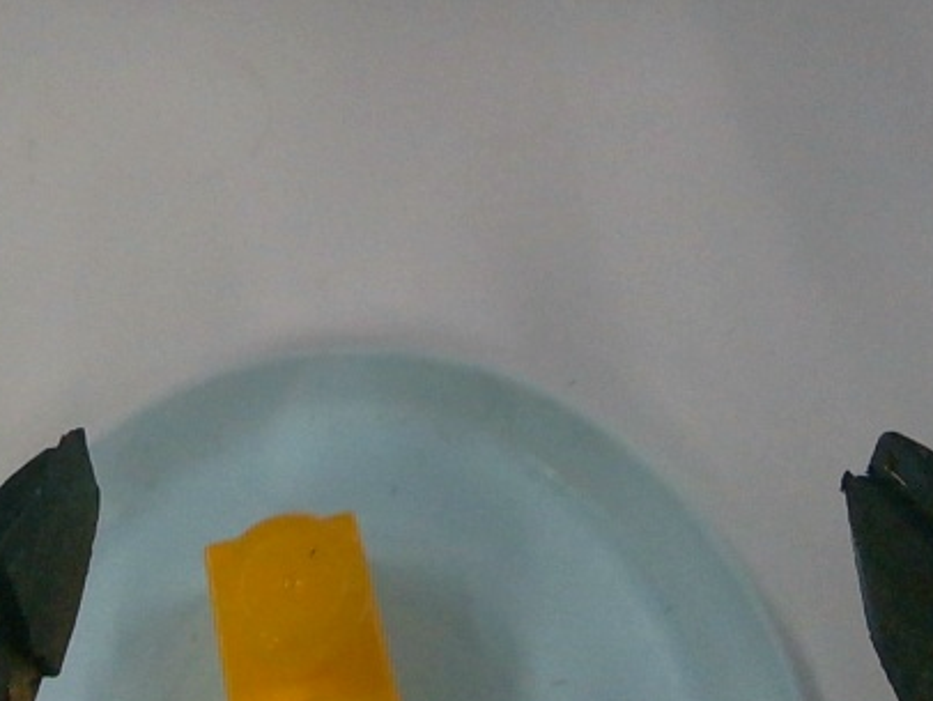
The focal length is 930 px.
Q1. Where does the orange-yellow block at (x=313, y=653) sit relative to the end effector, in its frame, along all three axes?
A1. 2.2 cm to the left, 6.2 cm down, 2.7 cm forward

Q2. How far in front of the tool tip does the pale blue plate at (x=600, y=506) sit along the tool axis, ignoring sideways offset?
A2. 8.9 cm

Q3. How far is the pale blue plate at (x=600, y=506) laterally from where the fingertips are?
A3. 4.2 cm to the right

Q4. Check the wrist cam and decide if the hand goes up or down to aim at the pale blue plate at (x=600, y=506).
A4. down

